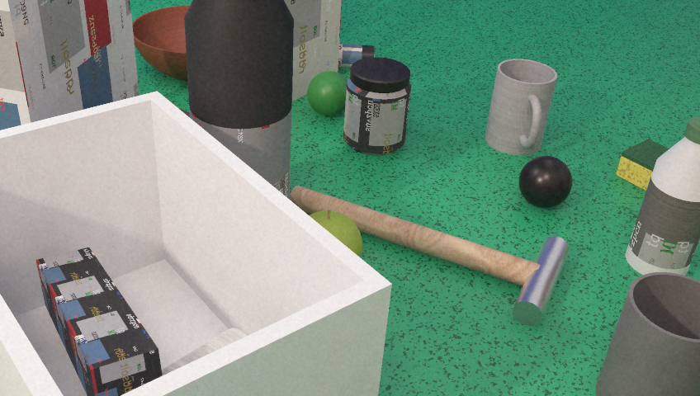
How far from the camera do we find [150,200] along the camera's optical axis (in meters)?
0.684

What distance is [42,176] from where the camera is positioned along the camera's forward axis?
606mm

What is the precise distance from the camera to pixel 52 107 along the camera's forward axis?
70.4 centimetres

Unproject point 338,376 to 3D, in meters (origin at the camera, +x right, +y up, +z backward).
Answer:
(-0.007, -0.109, -0.472)

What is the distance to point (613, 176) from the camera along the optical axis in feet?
2.999

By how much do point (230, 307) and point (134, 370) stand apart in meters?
0.163

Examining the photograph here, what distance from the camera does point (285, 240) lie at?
52.5 centimetres

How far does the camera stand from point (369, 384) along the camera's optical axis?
50.0 centimetres

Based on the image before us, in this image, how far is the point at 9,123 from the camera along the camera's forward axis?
68.0 centimetres

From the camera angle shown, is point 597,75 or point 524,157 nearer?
point 524,157

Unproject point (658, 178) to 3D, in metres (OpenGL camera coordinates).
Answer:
(0.286, 0.018, -0.716)

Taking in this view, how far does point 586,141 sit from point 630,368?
46.1cm

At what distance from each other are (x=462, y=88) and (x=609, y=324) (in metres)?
0.479

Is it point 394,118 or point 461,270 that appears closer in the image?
point 461,270

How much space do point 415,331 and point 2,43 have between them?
1.384 ft

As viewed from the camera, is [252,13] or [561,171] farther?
[561,171]

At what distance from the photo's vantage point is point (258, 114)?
632 millimetres
